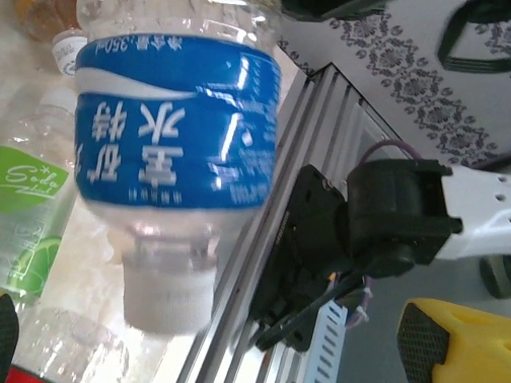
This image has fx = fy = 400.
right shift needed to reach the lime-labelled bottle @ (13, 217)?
no
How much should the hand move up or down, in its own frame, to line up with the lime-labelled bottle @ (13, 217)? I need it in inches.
For the arm to point straight at the lime-labelled bottle @ (13, 217), its up/down shift in gripper coordinates is 1.7 inches down.
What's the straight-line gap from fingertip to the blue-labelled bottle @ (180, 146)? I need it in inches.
The fingertips are 1.6 inches from the blue-labelled bottle @ (180, 146).
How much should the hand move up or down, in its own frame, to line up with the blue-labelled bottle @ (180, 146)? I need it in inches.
The up/down move of the end effector in its own frame that lines it up with the blue-labelled bottle @ (180, 146) is 1.3 inches up.
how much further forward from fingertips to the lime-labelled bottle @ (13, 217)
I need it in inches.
Close to 4.3 inches.
